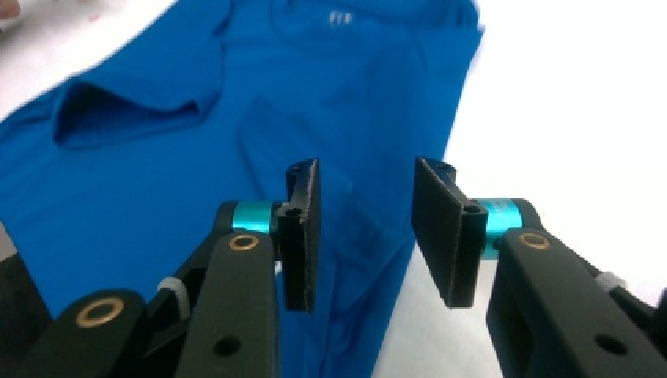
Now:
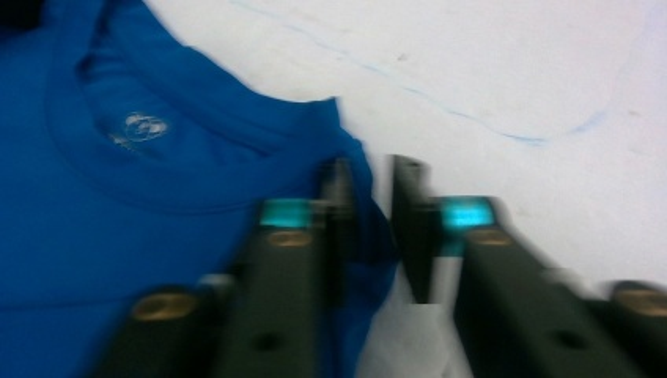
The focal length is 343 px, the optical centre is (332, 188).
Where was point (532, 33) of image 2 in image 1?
out of view
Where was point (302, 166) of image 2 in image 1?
[435, 24]
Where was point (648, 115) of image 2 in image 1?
out of view
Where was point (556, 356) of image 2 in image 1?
on the gripper
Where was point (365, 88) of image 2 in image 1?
out of view
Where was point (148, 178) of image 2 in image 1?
[344, 45]
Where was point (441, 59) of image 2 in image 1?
out of view
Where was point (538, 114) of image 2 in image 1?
out of view
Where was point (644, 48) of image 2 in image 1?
out of view
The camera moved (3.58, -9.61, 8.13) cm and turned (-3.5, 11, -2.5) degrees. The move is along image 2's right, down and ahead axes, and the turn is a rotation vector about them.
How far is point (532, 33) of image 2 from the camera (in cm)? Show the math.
Match in image 1: out of view, so can't triangulate
Depth by eye ≈ 14.4 cm
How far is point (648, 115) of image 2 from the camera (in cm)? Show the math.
Match in image 1: out of view, so can't triangulate
Depth by eye ≈ 12.4 cm
